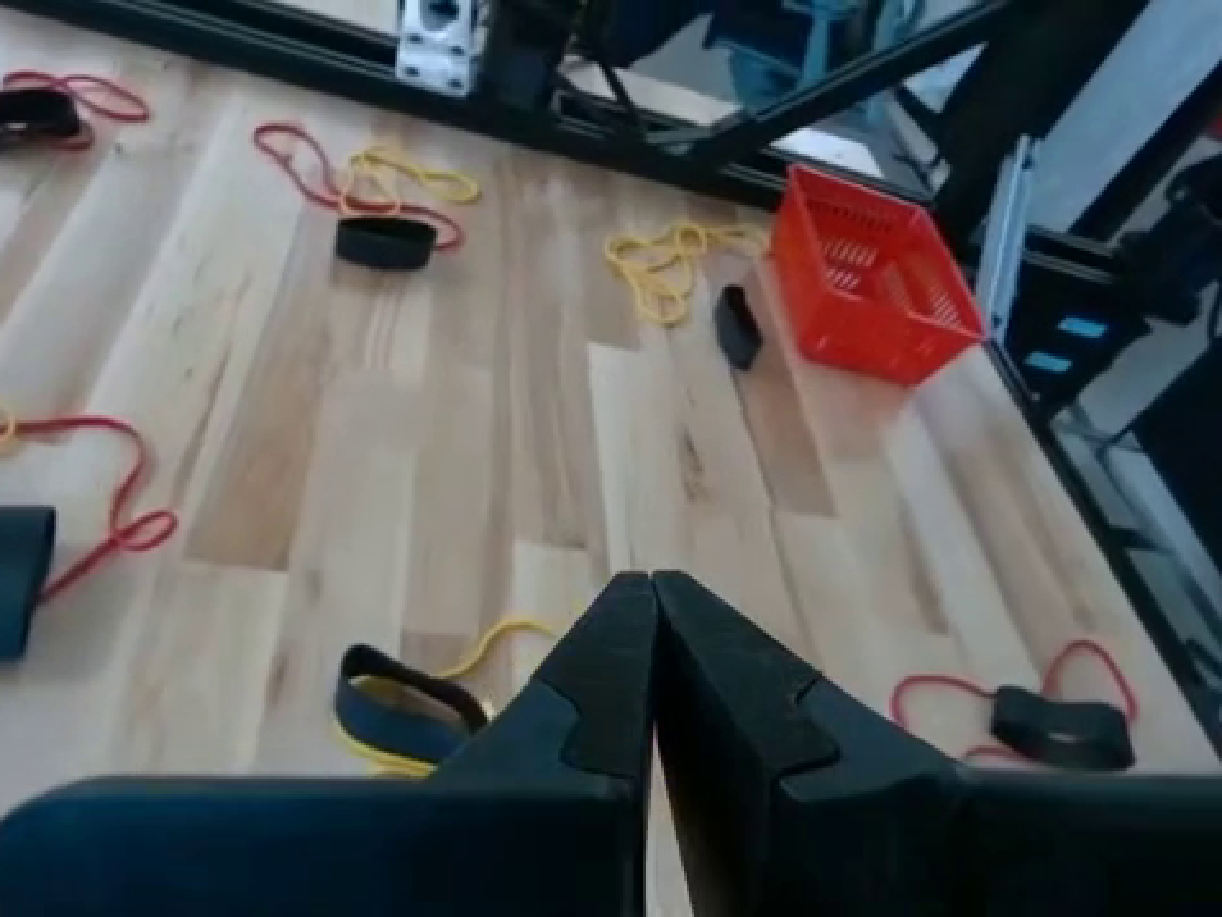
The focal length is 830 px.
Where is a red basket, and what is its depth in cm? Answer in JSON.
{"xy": [859, 257], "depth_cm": 61.4}
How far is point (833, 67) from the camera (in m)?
0.599
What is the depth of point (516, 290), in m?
0.475
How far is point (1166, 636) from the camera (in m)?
0.454
